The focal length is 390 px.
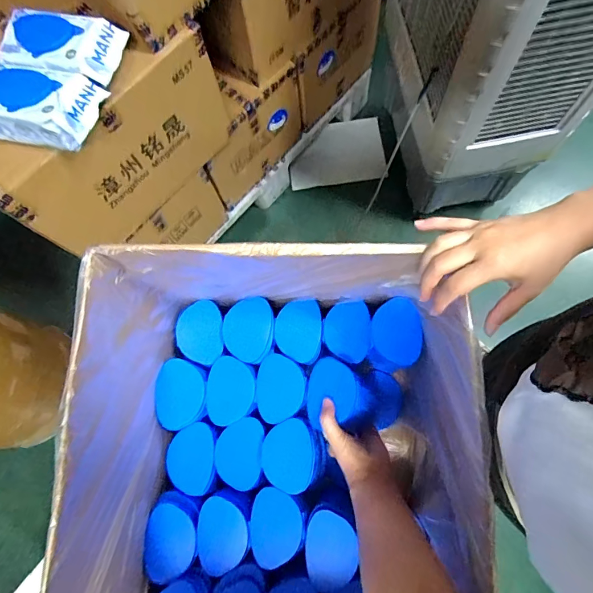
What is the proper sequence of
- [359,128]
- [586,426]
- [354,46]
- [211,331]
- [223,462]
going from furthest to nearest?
1. [359,128]
2. [354,46]
3. [211,331]
4. [223,462]
5. [586,426]

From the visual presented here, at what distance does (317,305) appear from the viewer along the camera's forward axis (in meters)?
0.591

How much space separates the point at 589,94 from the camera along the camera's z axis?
88.4 centimetres

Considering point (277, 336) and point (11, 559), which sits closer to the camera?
point (277, 336)

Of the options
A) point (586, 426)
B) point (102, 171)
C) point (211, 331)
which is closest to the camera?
point (586, 426)

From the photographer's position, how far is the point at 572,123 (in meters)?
0.952

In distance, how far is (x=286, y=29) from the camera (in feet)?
3.478

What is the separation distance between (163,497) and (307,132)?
1196mm

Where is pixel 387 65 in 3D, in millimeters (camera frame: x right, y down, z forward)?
(319, -791, 1395)

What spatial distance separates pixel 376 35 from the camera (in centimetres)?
130.2

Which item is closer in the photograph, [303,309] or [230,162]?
[303,309]

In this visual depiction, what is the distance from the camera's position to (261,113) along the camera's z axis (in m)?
1.119

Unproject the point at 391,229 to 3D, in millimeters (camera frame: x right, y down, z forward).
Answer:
(365, -250, 1494)

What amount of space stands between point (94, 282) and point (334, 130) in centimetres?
135.8

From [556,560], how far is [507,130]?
1.009 m

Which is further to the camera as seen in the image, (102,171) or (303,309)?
(102,171)

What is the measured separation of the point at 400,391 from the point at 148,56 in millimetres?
748

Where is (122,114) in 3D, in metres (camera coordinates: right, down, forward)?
(-0.316, -0.329, 0.759)

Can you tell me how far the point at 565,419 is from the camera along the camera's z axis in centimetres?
21.6

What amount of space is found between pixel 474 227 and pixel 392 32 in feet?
3.491

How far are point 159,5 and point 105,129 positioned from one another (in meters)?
0.225

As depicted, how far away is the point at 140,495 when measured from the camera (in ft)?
1.649

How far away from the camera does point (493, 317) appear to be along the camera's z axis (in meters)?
0.364
